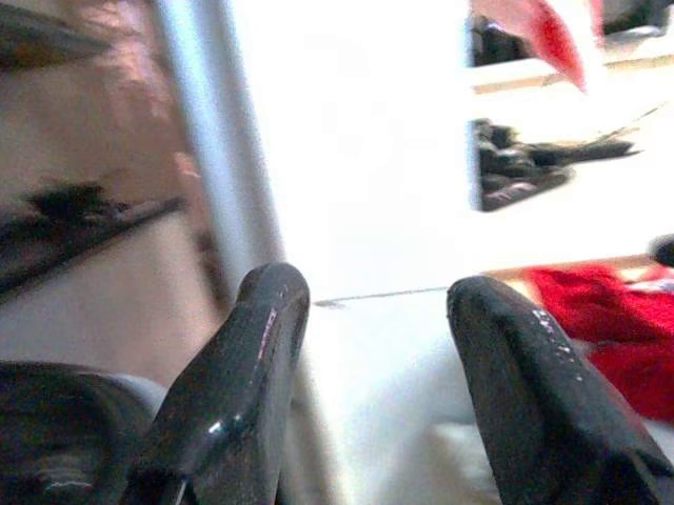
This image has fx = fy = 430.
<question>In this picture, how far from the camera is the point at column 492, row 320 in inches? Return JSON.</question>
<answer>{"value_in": 3.1}</answer>
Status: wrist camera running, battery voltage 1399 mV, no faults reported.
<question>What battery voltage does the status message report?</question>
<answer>1399 mV</answer>
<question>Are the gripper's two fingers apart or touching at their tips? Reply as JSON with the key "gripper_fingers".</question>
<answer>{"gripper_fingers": "apart"}</answer>
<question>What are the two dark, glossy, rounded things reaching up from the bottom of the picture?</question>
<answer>They are the fingers of the gripper.</answer>
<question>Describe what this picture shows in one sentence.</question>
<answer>Two dark gripper fingers point toward a bright, overexposed white surface, with blurry dark items on the left and red material and dark objects on the right.</answer>
